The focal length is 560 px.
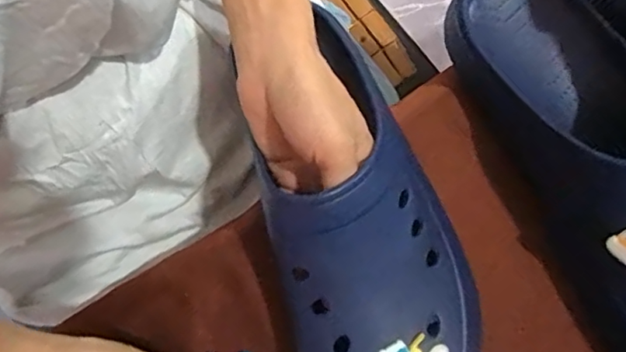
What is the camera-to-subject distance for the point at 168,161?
435mm

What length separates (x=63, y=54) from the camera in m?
0.318

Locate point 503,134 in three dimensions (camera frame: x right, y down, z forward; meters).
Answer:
(0.130, -0.029, 0.374)

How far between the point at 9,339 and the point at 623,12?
401mm

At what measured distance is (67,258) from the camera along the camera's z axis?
47.3 centimetres

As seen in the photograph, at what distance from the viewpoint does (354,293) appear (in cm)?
31.4

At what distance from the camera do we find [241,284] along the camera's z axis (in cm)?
39.1

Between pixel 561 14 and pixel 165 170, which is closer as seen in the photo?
pixel 561 14

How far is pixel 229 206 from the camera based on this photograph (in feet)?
1.699

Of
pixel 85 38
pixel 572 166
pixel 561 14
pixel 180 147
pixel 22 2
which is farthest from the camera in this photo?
pixel 180 147

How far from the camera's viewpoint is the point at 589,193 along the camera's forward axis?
0.335 metres

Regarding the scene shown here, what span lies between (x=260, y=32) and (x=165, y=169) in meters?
0.174

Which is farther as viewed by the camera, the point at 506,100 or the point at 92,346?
the point at 506,100

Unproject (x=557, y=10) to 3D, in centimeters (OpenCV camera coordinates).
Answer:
(17.2, -11.7, 37.7)

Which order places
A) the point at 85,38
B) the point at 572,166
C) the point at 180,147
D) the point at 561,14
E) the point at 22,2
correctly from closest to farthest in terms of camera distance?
the point at 22,2, the point at 85,38, the point at 572,166, the point at 561,14, the point at 180,147

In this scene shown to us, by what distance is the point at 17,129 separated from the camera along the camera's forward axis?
387 mm

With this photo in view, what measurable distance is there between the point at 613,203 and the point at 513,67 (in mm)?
103

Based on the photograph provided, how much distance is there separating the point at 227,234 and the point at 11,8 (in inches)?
7.81

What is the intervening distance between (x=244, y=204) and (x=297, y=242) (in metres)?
0.224

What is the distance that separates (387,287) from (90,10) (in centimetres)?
21.6

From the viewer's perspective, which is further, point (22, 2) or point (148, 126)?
point (148, 126)

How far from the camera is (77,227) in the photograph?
0.471 metres

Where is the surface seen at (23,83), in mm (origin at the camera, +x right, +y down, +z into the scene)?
(-177, -58, 344)
